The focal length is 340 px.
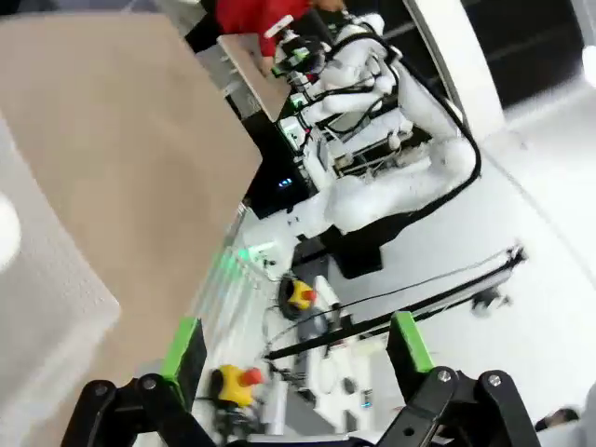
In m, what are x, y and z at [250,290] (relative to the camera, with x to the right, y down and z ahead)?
(-0.133, 0.177, 0.971)

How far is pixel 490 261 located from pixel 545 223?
74.4 centimetres

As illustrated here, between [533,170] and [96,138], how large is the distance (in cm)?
427.4

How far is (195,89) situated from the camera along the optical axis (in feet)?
2.756

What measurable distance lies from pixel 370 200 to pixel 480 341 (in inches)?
88.87

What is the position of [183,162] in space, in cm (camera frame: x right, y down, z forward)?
(-23.3, -13.9, 66.2)

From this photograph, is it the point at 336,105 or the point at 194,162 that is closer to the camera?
the point at 194,162

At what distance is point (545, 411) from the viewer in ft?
5.420

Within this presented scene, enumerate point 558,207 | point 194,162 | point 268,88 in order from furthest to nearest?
point 558,207 → point 268,88 → point 194,162

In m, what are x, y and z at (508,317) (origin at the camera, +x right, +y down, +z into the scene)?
(1.799, 0.740, 2.397)

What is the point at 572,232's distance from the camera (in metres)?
2.459

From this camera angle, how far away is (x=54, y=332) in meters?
0.280

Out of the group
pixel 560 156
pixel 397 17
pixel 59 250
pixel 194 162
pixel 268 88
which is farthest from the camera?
pixel 397 17

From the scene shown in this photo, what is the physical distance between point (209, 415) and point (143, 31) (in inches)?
36.66

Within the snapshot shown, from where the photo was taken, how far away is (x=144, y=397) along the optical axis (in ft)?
0.285

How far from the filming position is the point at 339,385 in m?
1.163

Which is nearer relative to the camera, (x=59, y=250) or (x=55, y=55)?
(x=59, y=250)

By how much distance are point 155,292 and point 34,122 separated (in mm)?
304

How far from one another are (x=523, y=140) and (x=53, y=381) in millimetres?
5010

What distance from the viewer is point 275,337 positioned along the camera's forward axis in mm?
989

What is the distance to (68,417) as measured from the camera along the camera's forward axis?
0.252 meters

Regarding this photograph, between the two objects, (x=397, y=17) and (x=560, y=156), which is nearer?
(x=560, y=156)

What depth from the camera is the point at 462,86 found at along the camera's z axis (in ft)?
12.938
